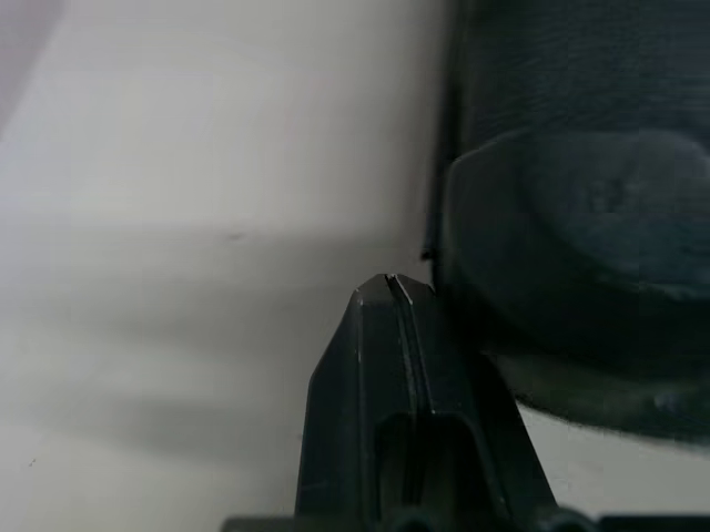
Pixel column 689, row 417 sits 63mm from the camera.
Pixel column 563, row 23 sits 72mm from the camera.
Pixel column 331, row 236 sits 117mm from the camera.
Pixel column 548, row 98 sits 67mm from the camera.
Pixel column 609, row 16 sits 70mm from the camera.
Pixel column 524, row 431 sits 61mm from the camera.
